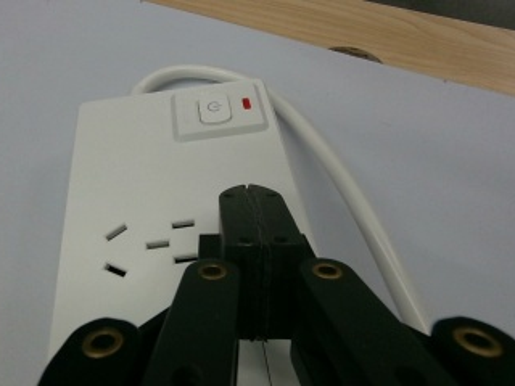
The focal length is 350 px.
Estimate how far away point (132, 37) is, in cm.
22.9
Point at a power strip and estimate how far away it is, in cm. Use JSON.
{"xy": [173, 145], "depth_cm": 14.2}
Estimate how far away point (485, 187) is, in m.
0.151
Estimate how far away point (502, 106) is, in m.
0.175
